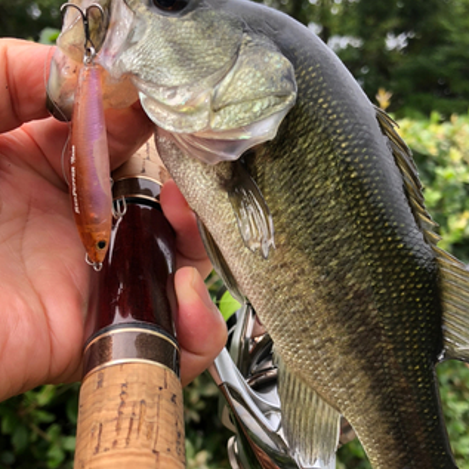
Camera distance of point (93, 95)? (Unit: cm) Maybe 19.6 centimetres.
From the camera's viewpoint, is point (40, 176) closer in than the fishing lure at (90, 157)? No
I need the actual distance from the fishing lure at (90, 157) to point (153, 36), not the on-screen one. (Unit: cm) It comes to 4.2 centimetres.
